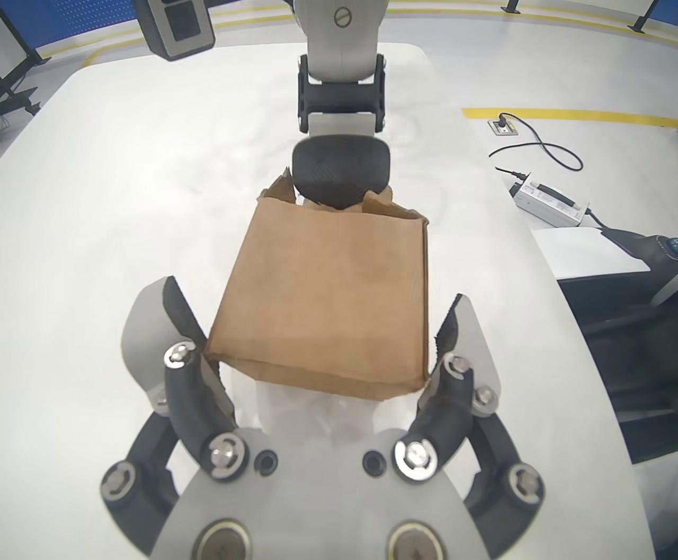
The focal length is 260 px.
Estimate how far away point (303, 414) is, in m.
0.154
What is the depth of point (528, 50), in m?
1.624
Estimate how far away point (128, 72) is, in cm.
36.6
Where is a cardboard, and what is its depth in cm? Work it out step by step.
Pixel: (323, 306)
Endpoints: (233, 267), (426, 303)
Span in pixels = sqrt((426 - 233)**2 + (303 - 267)**2) = 196 px
Physical span ~ 8.3 cm
Distance from the camera = focal length * physical span / span in pixels = 260 * 8.3 / 196 = 11.0 cm
